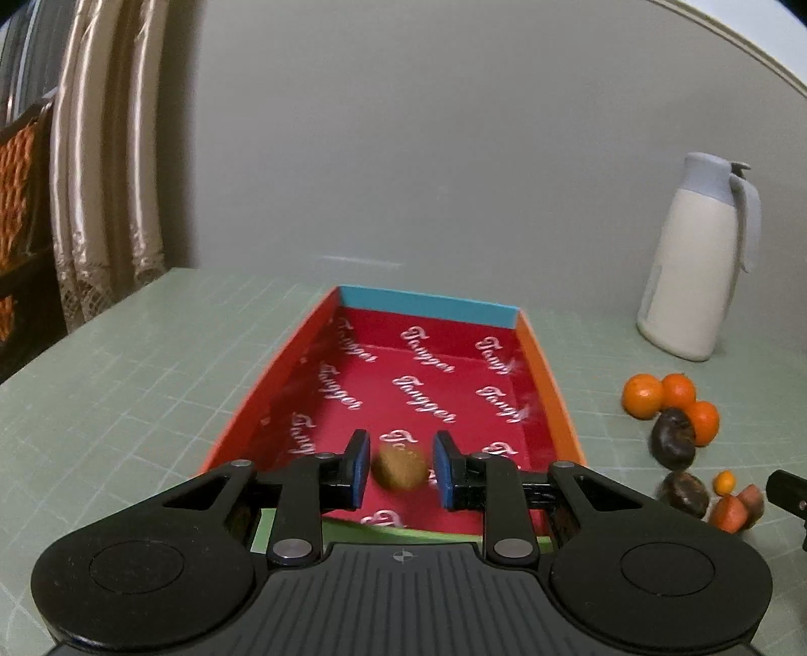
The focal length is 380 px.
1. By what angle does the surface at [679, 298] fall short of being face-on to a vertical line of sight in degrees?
roughly 90 deg
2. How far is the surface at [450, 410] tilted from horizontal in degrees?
roughly 0 deg
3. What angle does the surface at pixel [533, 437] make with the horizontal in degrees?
roughly 87 deg
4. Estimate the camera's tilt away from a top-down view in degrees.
roughly 64 deg
